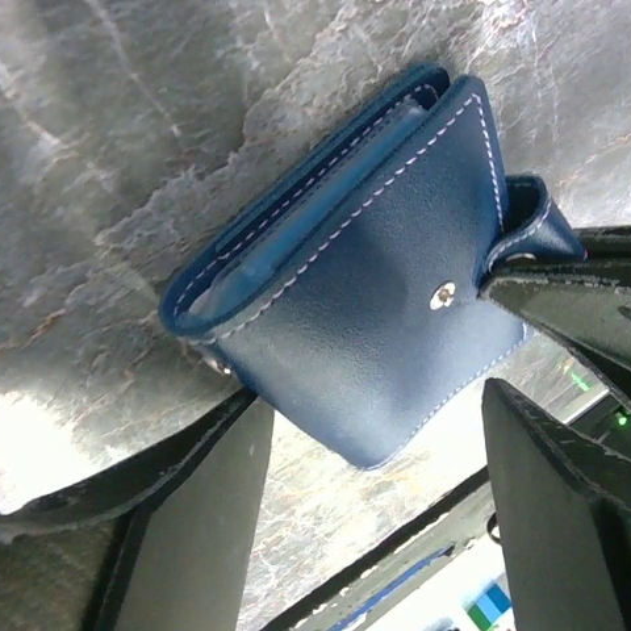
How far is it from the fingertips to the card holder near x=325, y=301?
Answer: Roughly 38 millimetres.
